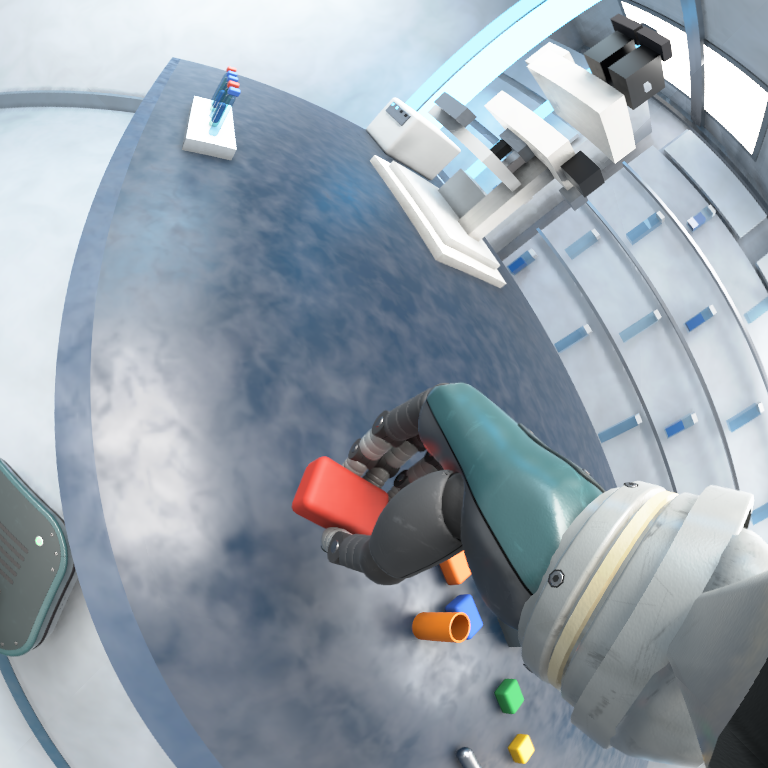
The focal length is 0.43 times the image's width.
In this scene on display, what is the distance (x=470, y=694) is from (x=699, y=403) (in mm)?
2341

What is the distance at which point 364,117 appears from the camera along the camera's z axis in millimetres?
2355

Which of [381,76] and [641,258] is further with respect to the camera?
[381,76]

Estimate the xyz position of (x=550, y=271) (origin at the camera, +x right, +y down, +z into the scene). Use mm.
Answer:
(1280, -865, 2191)

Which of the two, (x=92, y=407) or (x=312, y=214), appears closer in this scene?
(x=92, y=407)

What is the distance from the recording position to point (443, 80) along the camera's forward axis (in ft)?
5.106

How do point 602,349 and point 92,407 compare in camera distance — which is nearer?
point 92,407

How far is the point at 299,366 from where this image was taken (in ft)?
1.174

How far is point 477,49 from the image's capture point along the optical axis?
4.342ft

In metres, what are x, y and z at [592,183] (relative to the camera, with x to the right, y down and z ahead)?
(0.552, -0.531, 0.628)

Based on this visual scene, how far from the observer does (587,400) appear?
206.6 centimetres

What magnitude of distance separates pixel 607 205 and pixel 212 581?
2814 mm

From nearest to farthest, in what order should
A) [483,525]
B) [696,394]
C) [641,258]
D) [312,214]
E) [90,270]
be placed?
[483,525] < [90,270] < [312,214] < [696,394] < [641,258]

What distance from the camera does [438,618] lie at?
26.5cm

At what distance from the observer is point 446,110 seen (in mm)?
685

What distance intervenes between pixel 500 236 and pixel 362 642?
2861 mm

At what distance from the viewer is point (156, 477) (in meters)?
0.208

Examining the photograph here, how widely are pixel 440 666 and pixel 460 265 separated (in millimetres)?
885

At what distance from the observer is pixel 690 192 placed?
4.217 feet

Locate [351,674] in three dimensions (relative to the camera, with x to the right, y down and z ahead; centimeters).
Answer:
(-3.0, 26.5, 21.5)

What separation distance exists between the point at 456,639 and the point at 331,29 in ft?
10.583

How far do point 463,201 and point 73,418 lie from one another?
46.12 inches

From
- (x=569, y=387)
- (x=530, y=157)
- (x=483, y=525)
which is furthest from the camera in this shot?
(x=569, y=387)
